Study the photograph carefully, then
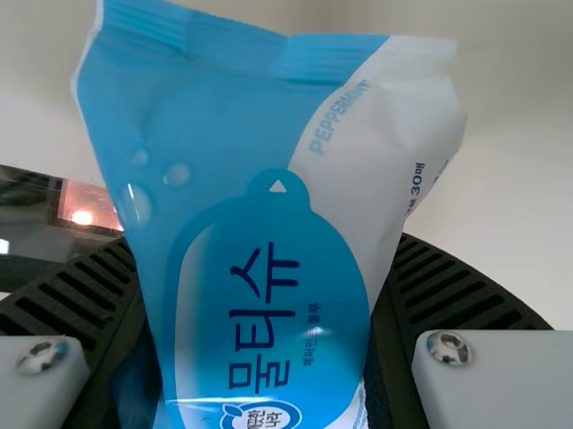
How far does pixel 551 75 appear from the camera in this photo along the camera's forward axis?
0.585 ft

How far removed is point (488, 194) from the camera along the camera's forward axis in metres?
0.201

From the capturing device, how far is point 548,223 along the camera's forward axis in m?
0.216

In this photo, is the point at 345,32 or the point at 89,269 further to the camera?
the point at 345,32

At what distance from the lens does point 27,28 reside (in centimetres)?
13.9

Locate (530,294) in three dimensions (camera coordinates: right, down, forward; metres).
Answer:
(0.152, 0.050, 0.236)

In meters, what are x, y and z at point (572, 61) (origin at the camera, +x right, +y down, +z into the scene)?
(0.137, -0.073, 0.177)

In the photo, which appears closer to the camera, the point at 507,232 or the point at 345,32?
the point at 345,32

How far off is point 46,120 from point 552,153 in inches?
9.45

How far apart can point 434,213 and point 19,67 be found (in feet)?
0.638

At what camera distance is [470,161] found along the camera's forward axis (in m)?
0.190

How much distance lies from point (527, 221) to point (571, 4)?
11.0 cm

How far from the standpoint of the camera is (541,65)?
0.175m

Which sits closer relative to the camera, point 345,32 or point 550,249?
point 345,32

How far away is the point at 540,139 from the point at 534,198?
34mm

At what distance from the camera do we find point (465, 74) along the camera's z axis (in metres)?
0.171

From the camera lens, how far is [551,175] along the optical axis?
0.663ft

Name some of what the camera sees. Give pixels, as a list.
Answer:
- wet wipes pack [247,117]
